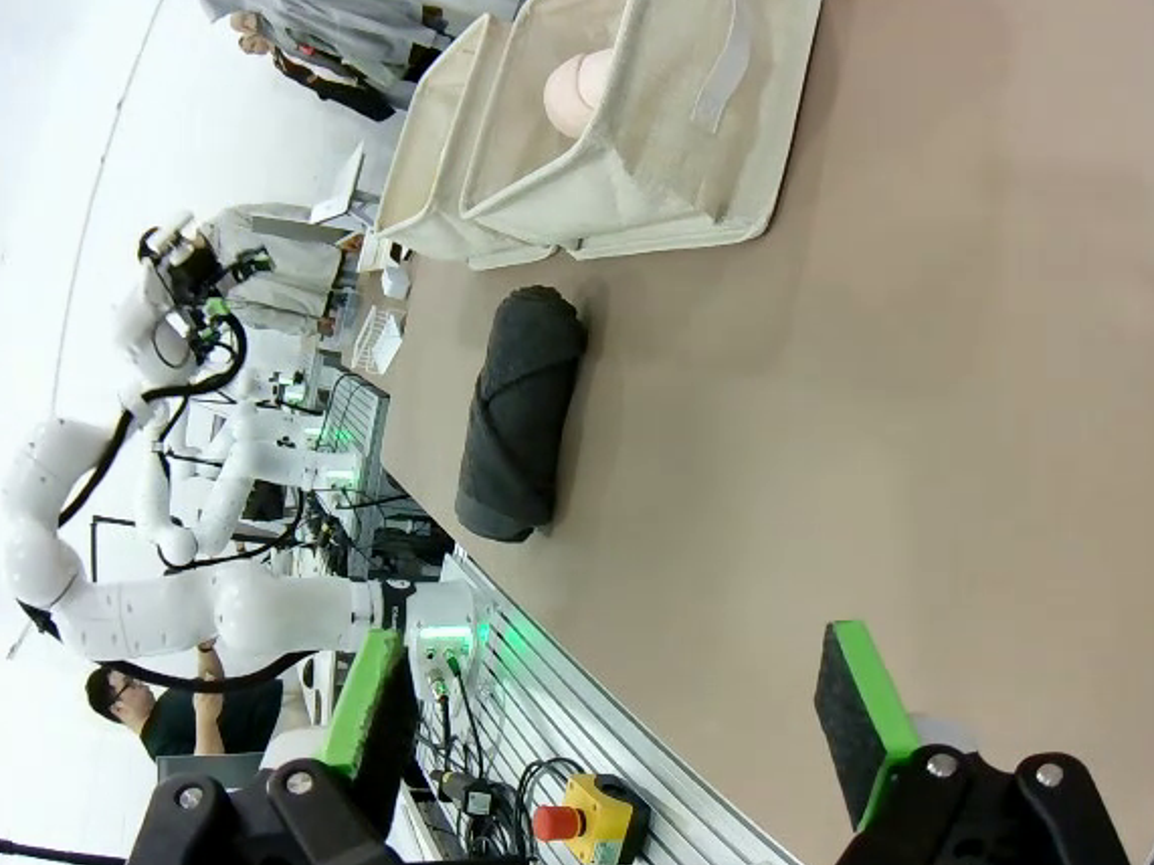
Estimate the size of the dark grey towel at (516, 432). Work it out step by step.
Real span ≈ 20.8 cm
Endpoints: (496, 538), (545, 288)
Span in pixels = sqrt((545 - 496)^2 + (538 - 288)^2) = 255 px
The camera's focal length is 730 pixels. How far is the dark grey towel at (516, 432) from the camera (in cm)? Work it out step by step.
Depth = focal length * real span / span in pixels = 730 * 20.8 / 255 = 59.5 cm
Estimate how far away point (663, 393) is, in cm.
50.3
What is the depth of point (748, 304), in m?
0.440
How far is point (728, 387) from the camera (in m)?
0.445
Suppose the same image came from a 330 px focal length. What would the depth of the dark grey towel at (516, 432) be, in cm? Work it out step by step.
Depth = focal length * real span / span in pixels = 330 * 20.8 / 255 = 26.9 cm
